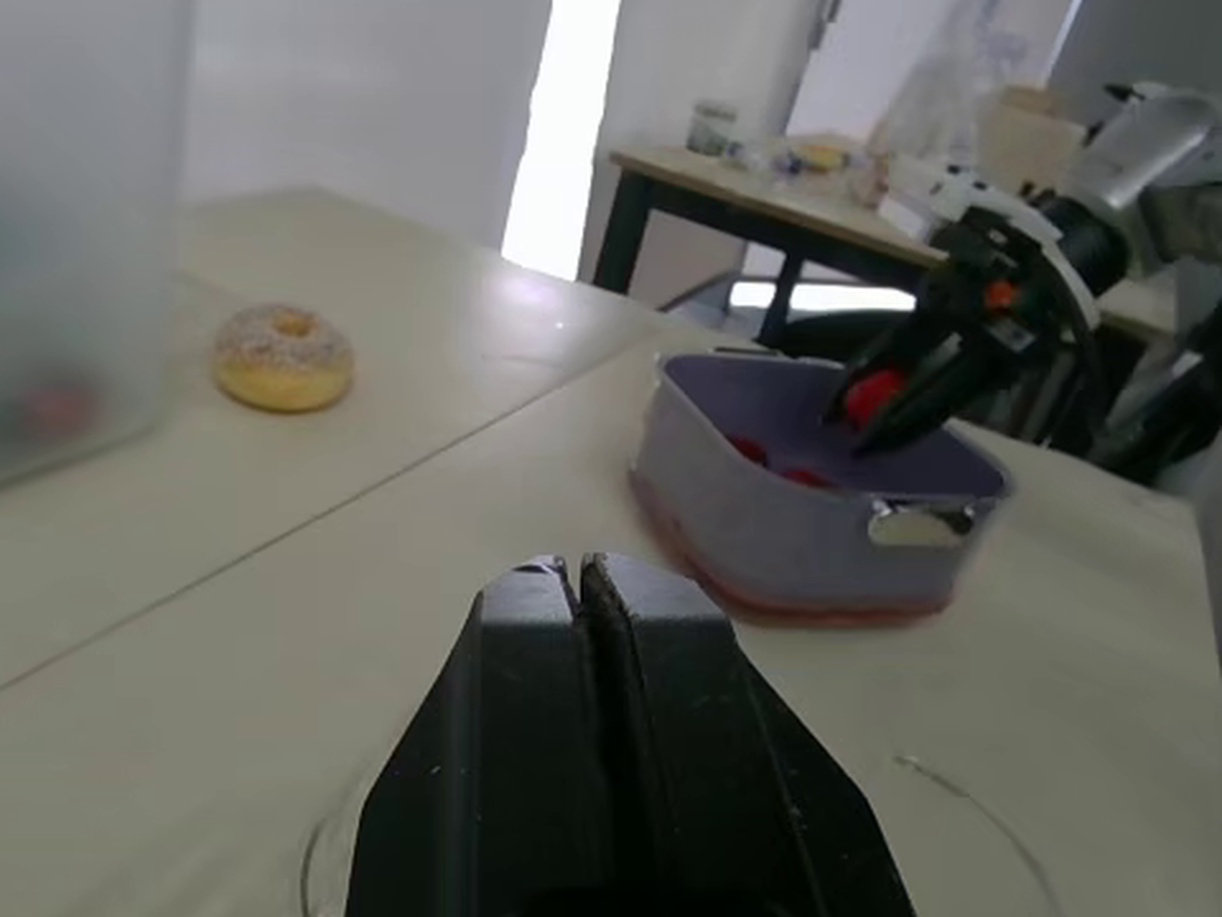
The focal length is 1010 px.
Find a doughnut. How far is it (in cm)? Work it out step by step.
Pixel: (281, 357)
Endpoints: (212, 359), (352, 359)
Span in pixels = 352 - 212 = 140 px
Actual span ≈ 7.5 cm
Depth = focal length × actual span / span in pixels = 1010 × 7.5 / 140 = 54.1 cm
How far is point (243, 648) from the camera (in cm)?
36.1
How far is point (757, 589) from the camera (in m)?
0.430
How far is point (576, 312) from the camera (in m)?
0.783
